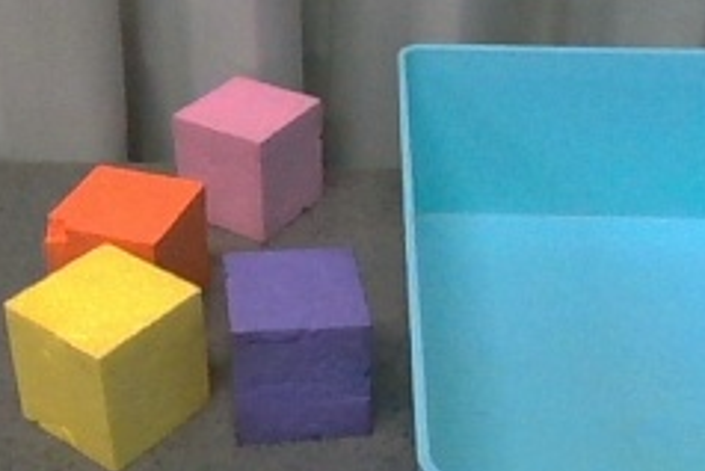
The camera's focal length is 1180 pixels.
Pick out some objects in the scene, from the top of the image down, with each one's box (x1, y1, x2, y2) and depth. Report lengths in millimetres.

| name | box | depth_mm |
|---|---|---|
| pink cube | [172, 77, 323, 243] | 628 |
| orange cube | [44, 166, 210, 287] | 554 |
| yellow cube | [6, 246, 210, 471] | 466 |
| purple cube | [222, 249, 373, 444] | 479 |

